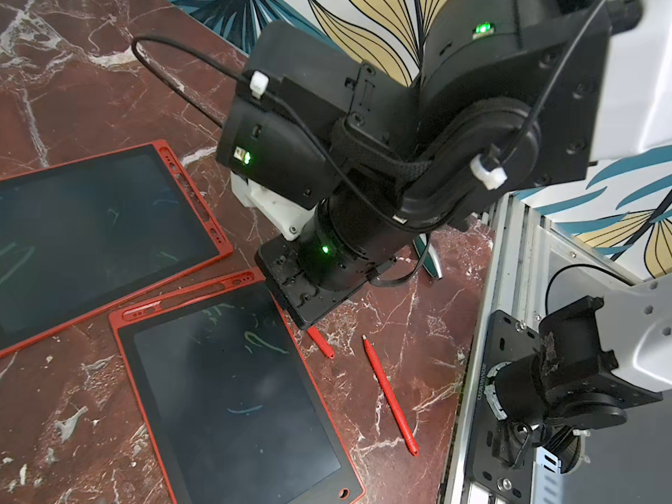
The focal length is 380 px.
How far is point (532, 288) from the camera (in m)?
0.518
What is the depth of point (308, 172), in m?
0.192
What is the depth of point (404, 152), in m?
0.177
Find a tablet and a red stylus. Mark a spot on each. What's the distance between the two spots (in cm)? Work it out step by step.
Tablet: at (35, 248), depth ≈ 32.1 cm
Red stylus: at (370, 352), depth ≈ 39.2 cm
Gap in the image plane ≈ 30.8 cm
Depth gap = 39.2 - 32.1 = 7.1 cm
Total distance = sqrt(gap in the image plane^2 + depth gap^2) = sqrt(30.8^2 + 7.1^2) = 31.6 cm
